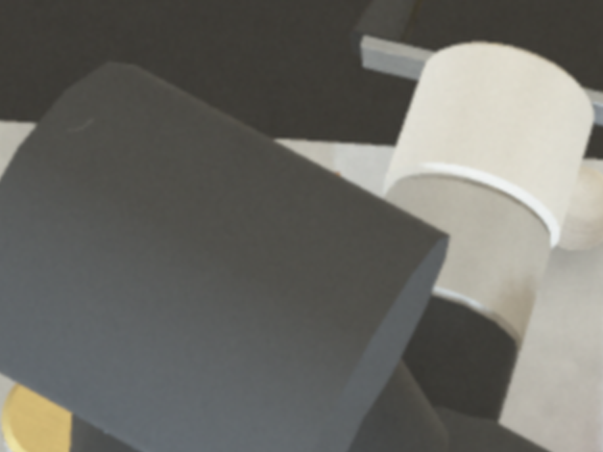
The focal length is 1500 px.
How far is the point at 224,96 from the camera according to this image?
195.4 cm

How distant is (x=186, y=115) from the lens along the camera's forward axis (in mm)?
390

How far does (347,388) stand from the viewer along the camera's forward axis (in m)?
0.36

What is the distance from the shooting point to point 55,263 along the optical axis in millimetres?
368

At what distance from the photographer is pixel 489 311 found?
550 mm

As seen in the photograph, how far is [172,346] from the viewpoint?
1.193 feet

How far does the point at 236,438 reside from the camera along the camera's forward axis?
364 millimetres

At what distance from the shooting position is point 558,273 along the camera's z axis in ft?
3.30
